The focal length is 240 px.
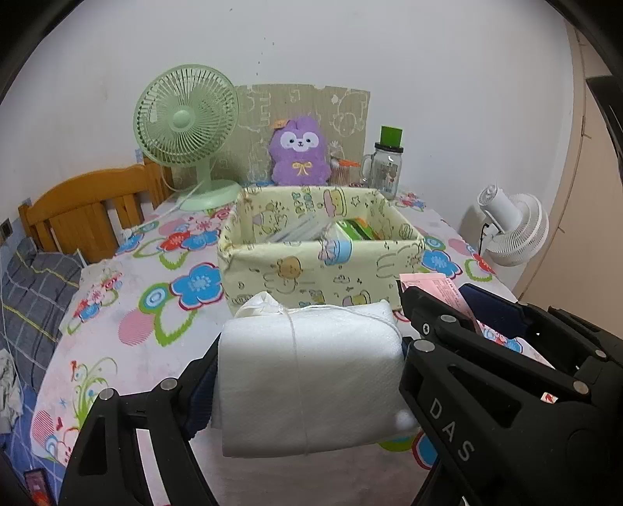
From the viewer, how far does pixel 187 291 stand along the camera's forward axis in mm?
281

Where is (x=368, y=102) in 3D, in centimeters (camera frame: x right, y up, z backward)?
(15.0, 46.6, -52.3)

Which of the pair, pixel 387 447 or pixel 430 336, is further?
pixel 387 447

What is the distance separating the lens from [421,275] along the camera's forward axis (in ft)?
0.497

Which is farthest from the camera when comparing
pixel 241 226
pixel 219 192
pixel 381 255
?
pixel 219 192

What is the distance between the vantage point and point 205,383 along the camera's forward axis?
0.240ft

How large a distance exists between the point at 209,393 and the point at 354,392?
0.055 m

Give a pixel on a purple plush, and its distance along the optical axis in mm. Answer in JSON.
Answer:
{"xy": [298, 158], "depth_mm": 501}

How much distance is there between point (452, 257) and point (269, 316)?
1.279 ft

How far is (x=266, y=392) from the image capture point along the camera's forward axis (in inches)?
3.07

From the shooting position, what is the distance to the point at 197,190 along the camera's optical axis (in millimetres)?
499

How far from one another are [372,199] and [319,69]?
44.7 centimetres

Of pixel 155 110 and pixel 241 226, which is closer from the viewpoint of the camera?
pixel 241 226

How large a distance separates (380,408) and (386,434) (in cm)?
1.2

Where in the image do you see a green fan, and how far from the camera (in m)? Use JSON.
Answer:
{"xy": [185, 117], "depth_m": 0.316}

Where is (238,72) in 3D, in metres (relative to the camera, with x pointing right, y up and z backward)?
(-0.197, 0.517, -0.434)

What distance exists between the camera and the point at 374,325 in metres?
0.103

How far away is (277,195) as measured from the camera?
12.18 inches

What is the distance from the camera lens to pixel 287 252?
0.192 metres
